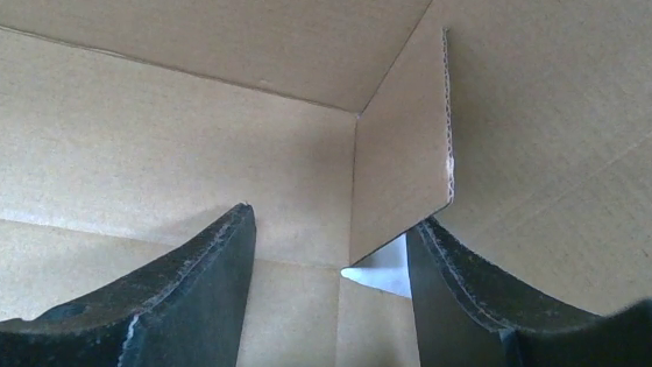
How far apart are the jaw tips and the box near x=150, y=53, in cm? 8.0
